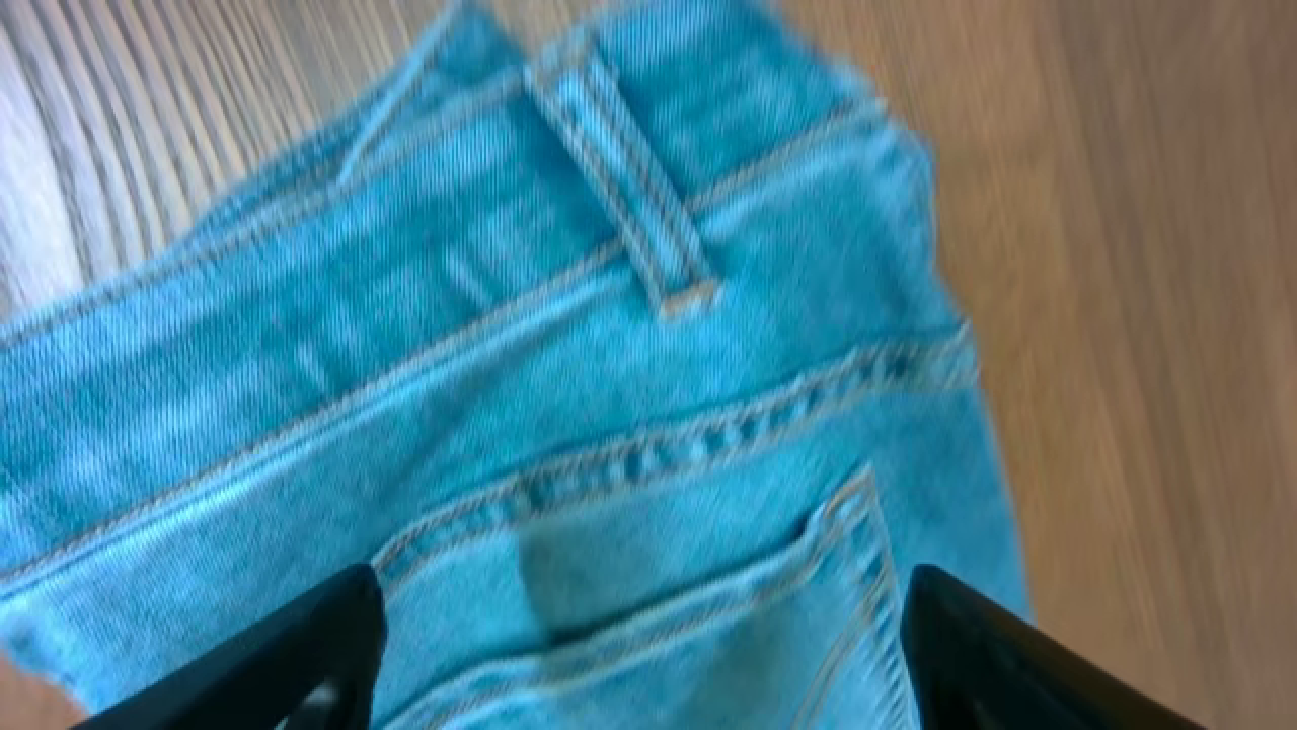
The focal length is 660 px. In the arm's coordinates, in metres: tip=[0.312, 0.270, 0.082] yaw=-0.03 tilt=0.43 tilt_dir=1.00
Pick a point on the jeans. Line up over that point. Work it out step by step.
Jeans: pixel (542, 357)
Going straight down, the gripper lands at: (569, 453)
Error right in the picture ≈ -0.008 m
Error up in the picture ≈ 0.028 m
Picture right, in the arm's axes = (cos(yaw), sin(yaw)) = (cos(-0.03), sin(-0.03)) = (1.000, -0.030)
Picture up, in the arm's axes = (-sin(yaw), cos(yaw)) = (0.030, 1.000)
Move = error right × picture right + error up × picture up = -0.008 × (1.000, -0.030) + 0.028 × (0.030, 1.000) = (-0.007, 0.028) m
Target = tip + move = (0.312, 0.270) + (-0.007, 0.028) = (0.305, 0.298) m
Distance to move = √((-0.007)² + 0.028²) = 0.029 m
Already lined up (within 0.02 m)? 0.029 ≥ 0.02, so no
